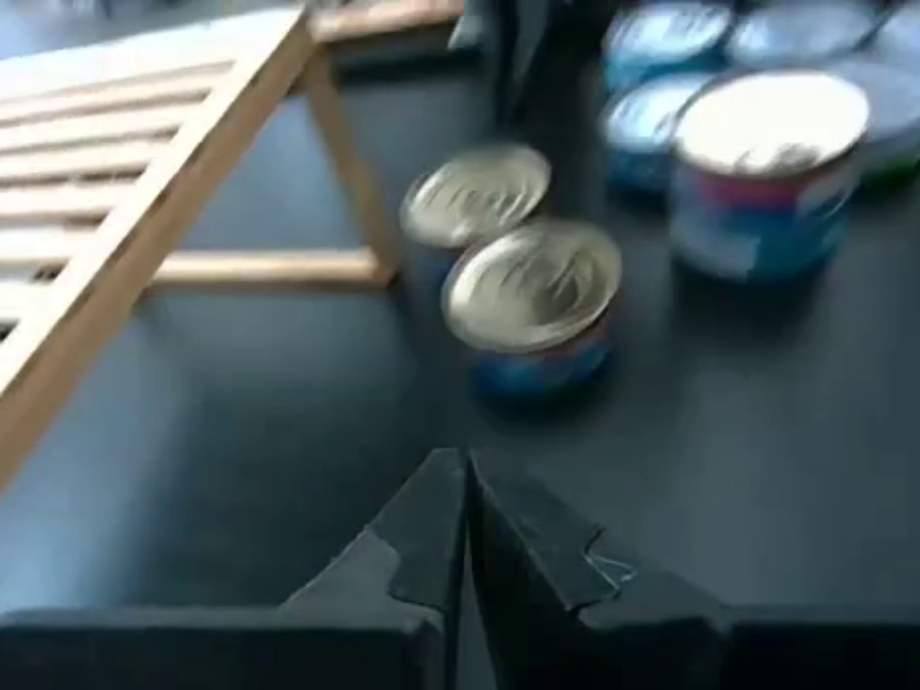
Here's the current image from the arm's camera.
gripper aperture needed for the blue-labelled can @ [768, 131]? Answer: 0.080 m.
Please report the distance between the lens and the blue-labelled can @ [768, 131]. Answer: 0.309 m.
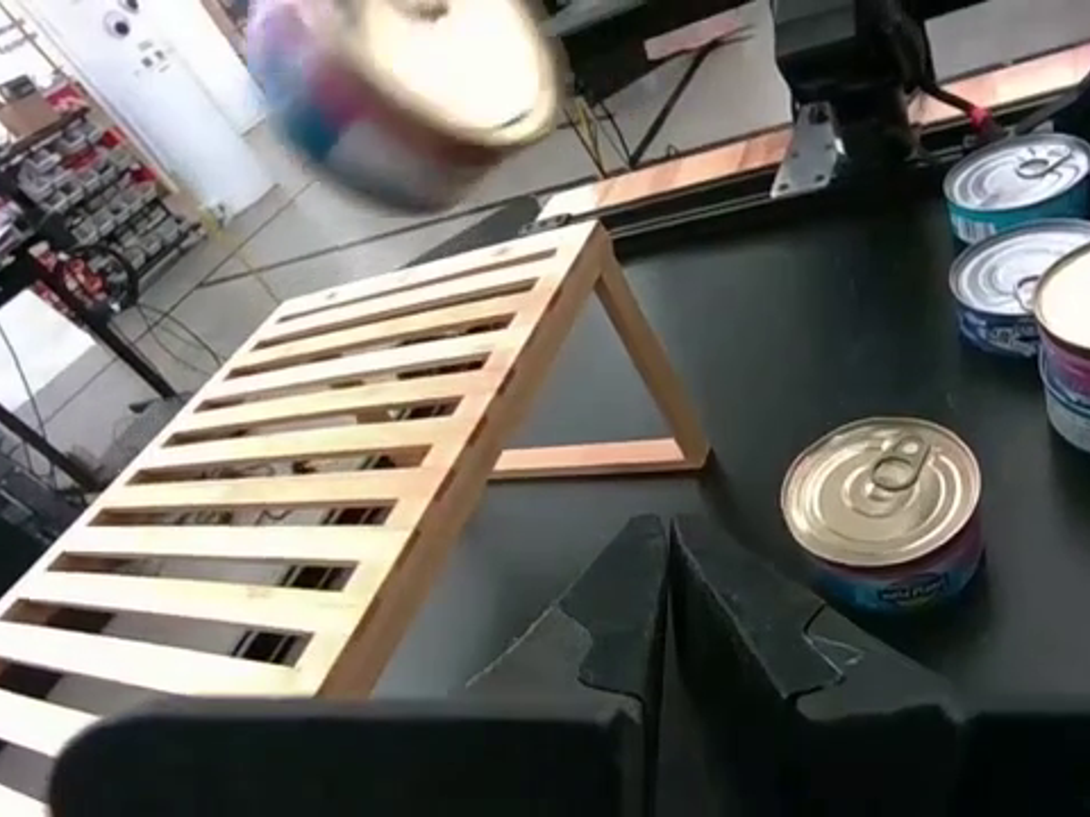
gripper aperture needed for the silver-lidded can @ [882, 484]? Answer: 0.078 m.
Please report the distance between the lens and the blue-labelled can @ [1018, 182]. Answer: 0.465 m.
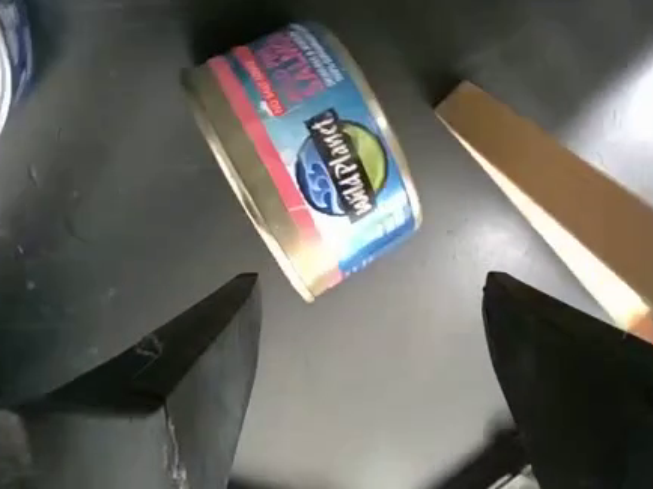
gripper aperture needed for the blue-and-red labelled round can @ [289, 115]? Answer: 0.042 m.
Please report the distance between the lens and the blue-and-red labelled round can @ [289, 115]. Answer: 0.120 m.
